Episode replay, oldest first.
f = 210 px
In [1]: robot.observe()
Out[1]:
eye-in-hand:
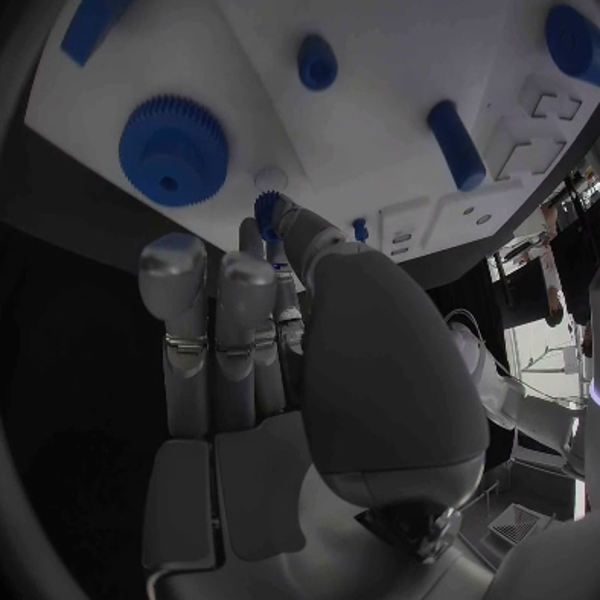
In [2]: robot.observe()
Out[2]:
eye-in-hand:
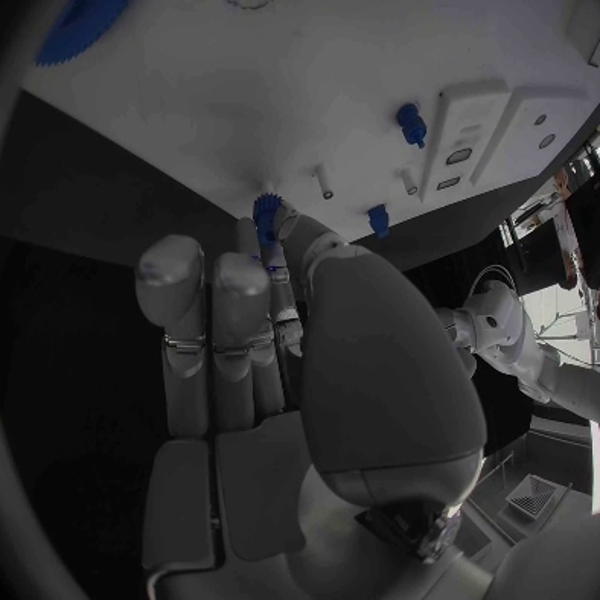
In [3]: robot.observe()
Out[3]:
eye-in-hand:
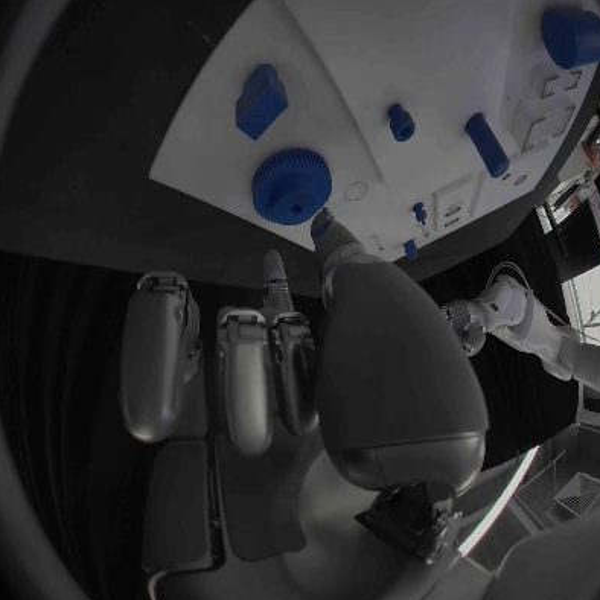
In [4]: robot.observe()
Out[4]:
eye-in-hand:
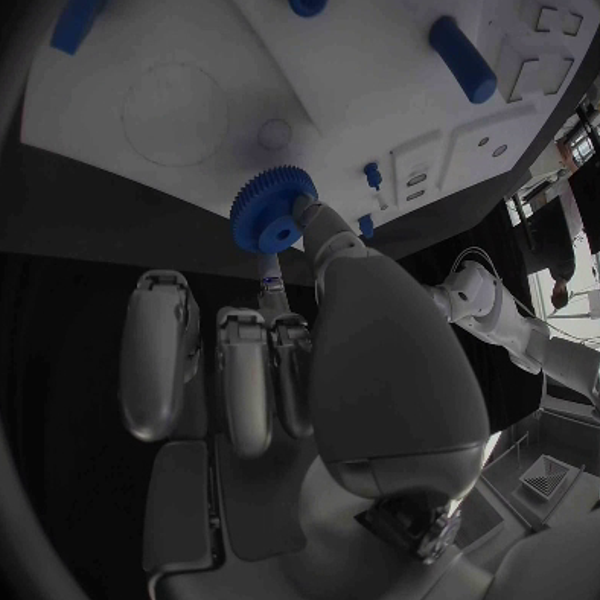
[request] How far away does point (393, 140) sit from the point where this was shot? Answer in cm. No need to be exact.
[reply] The camera is 14 cm from point (393, 140).
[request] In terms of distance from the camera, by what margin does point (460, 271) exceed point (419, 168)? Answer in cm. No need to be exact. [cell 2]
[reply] About 103 cm.
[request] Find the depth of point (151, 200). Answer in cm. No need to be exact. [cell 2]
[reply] Looks like 11 cm.
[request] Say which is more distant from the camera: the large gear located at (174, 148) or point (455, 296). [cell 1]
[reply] It would be point (455, 296).
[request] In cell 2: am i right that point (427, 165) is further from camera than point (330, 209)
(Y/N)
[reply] N
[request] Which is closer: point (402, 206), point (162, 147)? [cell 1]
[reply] Point (162, 147) is nearer the lens.
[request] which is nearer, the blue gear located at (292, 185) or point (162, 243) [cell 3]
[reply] the blue gear located at (292, 185)
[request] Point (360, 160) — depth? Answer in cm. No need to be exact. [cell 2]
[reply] Depth: 13 cm.
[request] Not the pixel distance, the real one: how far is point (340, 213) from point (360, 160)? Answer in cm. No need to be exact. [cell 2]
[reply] My estimate is 7 cm.
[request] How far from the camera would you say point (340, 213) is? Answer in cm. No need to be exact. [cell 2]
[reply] Roughly 19 cm from the viewpoint.
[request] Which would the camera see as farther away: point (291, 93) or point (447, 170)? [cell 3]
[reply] The more distant is point (447, 170).
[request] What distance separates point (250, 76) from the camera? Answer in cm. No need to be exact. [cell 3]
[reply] That's 7 cm.
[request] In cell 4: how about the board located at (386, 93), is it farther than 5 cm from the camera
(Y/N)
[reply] Y
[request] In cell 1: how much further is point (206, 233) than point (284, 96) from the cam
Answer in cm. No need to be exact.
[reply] Estimated 10 cm.
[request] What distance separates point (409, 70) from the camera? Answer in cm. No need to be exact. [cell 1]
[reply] Around 6 cm.
